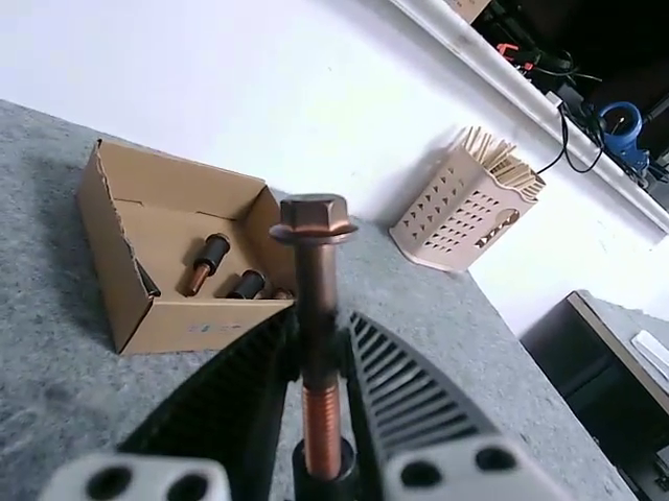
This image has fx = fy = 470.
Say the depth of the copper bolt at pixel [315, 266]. 4.3 inches
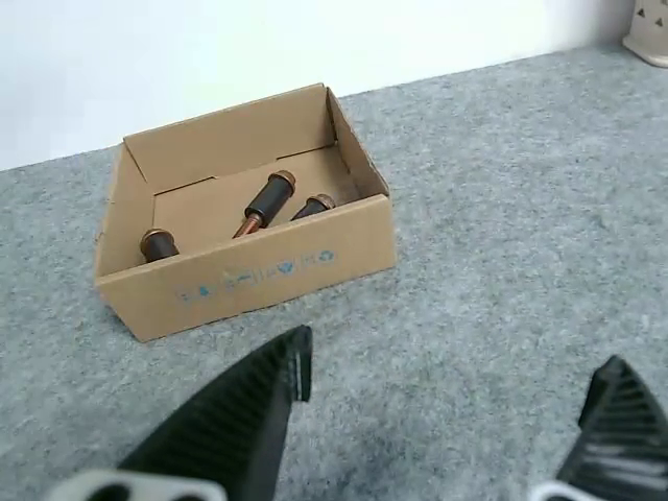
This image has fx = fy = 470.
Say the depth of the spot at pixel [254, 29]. 15.9 inches
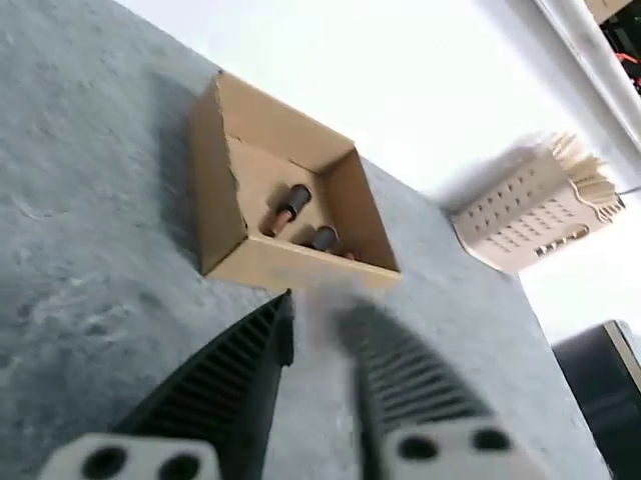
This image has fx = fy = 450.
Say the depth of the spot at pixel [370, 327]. 4.2 inches
